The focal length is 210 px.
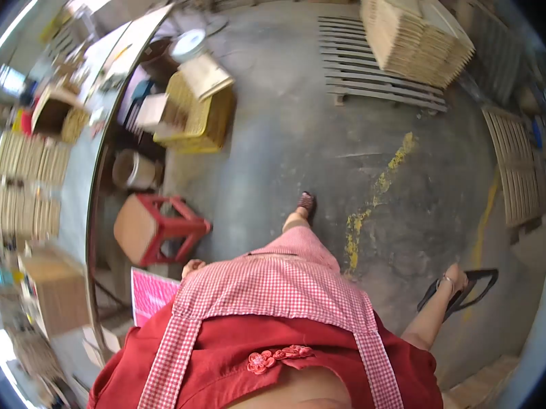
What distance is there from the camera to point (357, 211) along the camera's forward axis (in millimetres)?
1243

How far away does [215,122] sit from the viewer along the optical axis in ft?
4.345

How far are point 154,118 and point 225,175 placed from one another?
60.8 cm

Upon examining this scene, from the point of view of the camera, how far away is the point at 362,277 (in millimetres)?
1190

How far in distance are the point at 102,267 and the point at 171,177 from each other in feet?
2.921

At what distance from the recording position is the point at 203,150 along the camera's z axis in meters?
1.338

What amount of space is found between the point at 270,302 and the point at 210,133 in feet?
4.316

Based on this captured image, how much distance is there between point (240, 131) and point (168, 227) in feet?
2.630

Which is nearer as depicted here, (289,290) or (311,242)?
(289,290)

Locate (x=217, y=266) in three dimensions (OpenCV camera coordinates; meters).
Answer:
(-0.073, 0.083, 0.264)

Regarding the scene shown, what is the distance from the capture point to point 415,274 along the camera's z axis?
115.9 centimetres

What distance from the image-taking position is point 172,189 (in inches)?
55.12

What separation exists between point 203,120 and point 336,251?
1123mm

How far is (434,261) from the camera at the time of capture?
1.125 metres

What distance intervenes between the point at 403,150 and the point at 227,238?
135.9 centimetres

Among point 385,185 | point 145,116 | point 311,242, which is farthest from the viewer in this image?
point 385,185

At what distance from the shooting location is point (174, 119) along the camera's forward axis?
1048 millimetres

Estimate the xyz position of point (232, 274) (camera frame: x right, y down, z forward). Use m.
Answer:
(-0.049, 0.085, 0.243)

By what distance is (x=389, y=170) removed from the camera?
1.234m

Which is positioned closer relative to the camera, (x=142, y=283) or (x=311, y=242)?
(x=311, y=242)

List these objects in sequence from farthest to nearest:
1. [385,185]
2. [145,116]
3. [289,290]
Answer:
[385,185], [145,116], [289,290]

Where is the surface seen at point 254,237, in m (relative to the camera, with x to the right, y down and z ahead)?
(-0.121, 0.212, 1.352)
